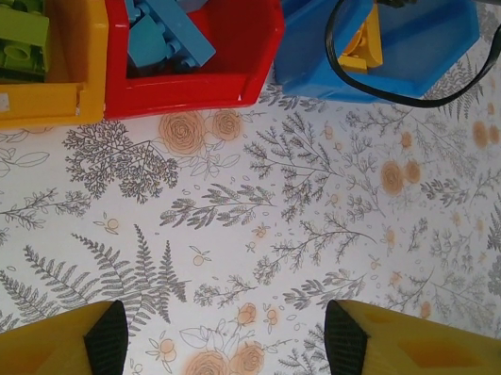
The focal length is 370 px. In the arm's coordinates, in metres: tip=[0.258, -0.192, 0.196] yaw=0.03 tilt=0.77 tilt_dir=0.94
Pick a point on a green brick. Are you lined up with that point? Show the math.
Green brick: pixel (13, 36)
Going straight down, the gripper lands at: (88, 265)
Gap right in the image ≈ -0.053 m
Gap up in the image ≈ 0.128 m
Image right, in the arm's axes = (cos(yaw), sin(yaw)) = (cos(0.03), sin(0.03)) = (1.000, 0.030)
Image up, in the arm's axes = (-sin(yaw), cos(yaw)) = (-0.030, 1.000)
Move = gap right × image right + gap up × image up = -0.053 × (1.000, 0.030) + 0.128 × (-0.030, 1.000) = (-0.057, 0.126) m
Target = tip + move = (0.258, -0.192) + (-0.057, 0.126) = (0.201, -0.066) m
Length of the move = √((-0.057)² + 0.126²) = 0.138 m
Lined up (within 0.02 m)? 0.138 ≥ 0.02, so no
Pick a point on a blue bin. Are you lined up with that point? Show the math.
Blue bin: pixel (426, 34)
Going straight down, the gripper lands at: (88, 265)
Gap right in the image ≈ 0.284 m
Gap up in the image ≈ 0.206 m
Image right, in the arm's axes = (cos(yaw), sin(yaw)) = (cos(0.03), sin(0.03)) = (1.000, 0.030)
Image up, in the arm's axes = (-sin(yaw), cos(yaw)) = (-0.030, 1.000)
Move = gap right × image right + gap up × image up = 0.284 × (1.000, 0.030) + 0.206 × (-0.030, 1.000) = (0.278, 0.215) m
Target = tip + move = (0.258, -0.192) + (0.278, 0.215) = (0.536, 0.023) m
Length of the move = √(0.278² + 0.215²) = 0.351 m
Lined up (within 0.02 m)? 0.351 ≥ 0.02, so no
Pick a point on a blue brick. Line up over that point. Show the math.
Blue brick: pixel (192, 50)
Going straight down, the gripper lands at: (88, 265)
Gap right in the image ≈ 0.060 m
Gap up in the image ≈ 0.152 m
Image right, in the arm's axes = (cos(yaw), sin(yaw)) = (cos(0.03), sin(0.03)) = (1.000, 0.030)
Image up, in the arm's axes = (-sin(yaw), cos(yaw)) = (-0.030, 1.000)
Move = gap right × image right + gap up × image up = 0.060 × (1.000, 0.030) + 0.152 × (-0.030, 1.000) = (0.055, 0.154) m
Target = tip + move = (0.258, -0.192) + (0.055, 0.154) = (0.313, -0.038) m
Length of the move = √(0.055² + 0.154²) = 0.164 m
Lined up before the move (within 0.02 m)? 0.164 ≥ 0.02, so no
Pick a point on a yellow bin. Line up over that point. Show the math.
Yellow bin: pixel (70, 98)
Going straight down, the gripper lands at: (88, 265)
Gap right in the image ≈ -0.022 m
Gap up in the image ≈ 0.101 m
Image right, in the arm's axes = (cos(yaw), sin(yaw)) = (cos(0.03), sin(0.03)) = (1.000, 0.030)
Image up, in the arm's axes = (-sin(yaw), cos(yaw)) = (-0.030, 1.000)
Move = gap right × image right + gap up × image up = -0.022 × (1.000, 0.030) + 0.101 × (-0.030, 1.000) = (-0.025, 0.100) m
Target = tip + move = (0.258, -0.192) + (-0.025, 0.100) = (0.233, -0.092) m
Length of the move = √((-0.025)² + 0.100²) = 0.103 m
Lined up before the move (within 0.02 m)? 0.103 ≥ 0.02, so no
